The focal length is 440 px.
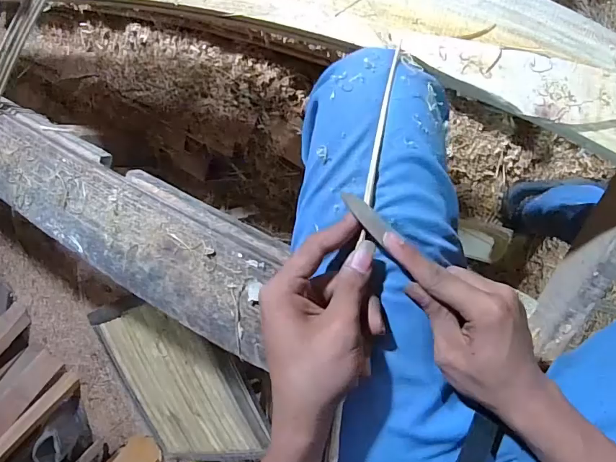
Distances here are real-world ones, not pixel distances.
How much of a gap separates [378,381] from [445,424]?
6.8cm

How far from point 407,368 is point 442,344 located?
34mm

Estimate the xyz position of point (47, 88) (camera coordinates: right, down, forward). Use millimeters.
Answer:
(-922, -504, 1290)

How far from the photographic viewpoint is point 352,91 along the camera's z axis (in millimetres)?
333

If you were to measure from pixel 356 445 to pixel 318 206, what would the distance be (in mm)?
194

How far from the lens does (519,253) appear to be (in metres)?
0.810

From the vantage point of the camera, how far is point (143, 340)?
890 millimetres

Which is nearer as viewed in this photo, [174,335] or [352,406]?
[352,406]

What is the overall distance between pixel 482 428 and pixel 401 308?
0.125 m

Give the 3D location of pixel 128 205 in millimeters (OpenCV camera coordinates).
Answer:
(-235, -37, 543)

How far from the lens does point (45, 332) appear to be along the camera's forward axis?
1.405 meters

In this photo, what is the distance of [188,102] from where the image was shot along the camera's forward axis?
2.933 feet

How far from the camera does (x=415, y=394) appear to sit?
31.3 cm

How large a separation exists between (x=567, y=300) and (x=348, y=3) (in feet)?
1.376

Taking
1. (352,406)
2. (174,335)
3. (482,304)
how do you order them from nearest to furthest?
(482,304)
(352,406)
(174,335)

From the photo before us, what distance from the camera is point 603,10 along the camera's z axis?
2.221 ft

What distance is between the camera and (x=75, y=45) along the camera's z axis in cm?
103.9

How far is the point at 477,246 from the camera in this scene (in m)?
0.841

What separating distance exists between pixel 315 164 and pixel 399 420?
211mm

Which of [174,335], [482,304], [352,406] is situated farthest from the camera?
[174,335]

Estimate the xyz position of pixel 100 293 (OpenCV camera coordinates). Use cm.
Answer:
(-64.8, 17.3, 125.4)
